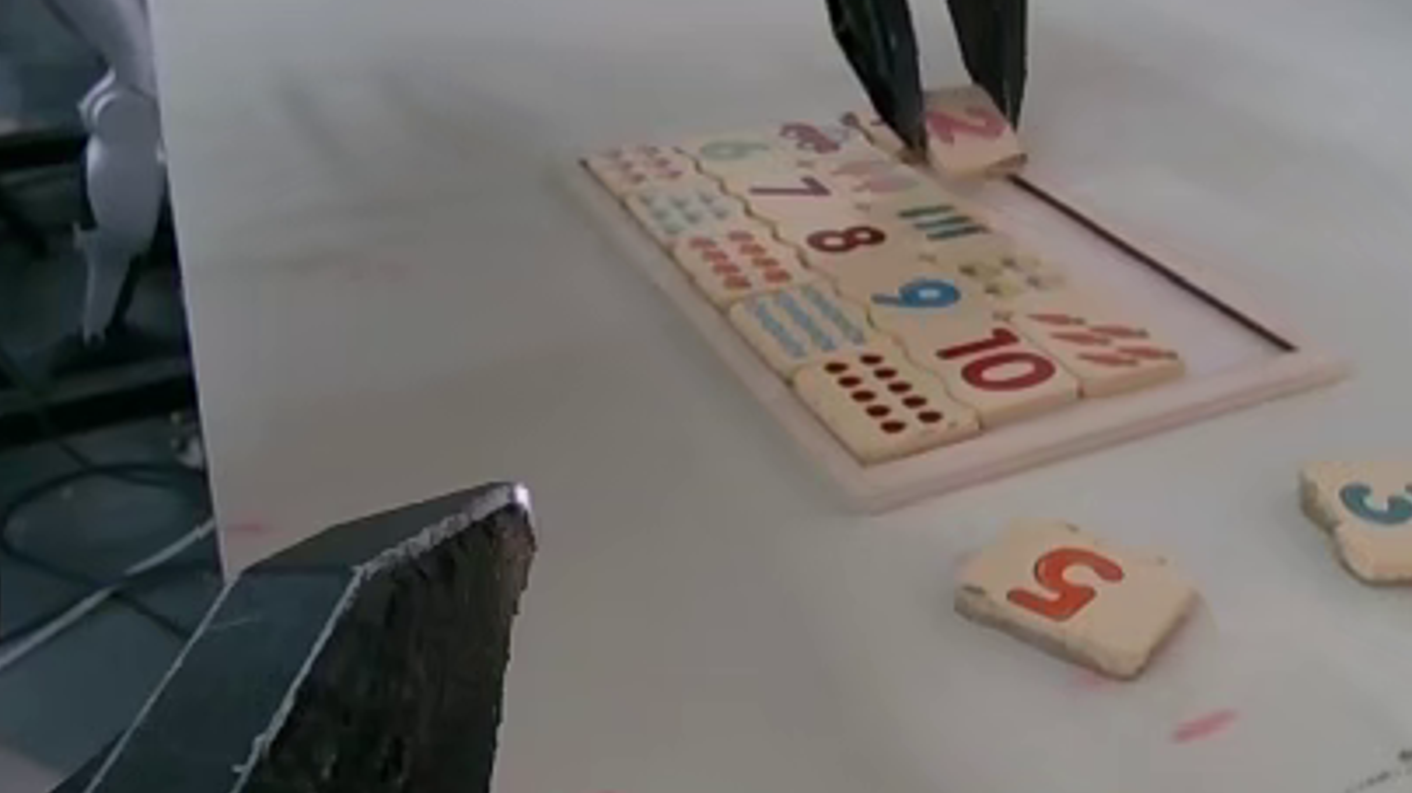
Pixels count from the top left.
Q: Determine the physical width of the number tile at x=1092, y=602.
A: 3.6 cm
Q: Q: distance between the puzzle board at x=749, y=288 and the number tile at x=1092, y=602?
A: 13.6 cm
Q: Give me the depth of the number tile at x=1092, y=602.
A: 22.9 cm
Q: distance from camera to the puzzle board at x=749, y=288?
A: 33.0 cm
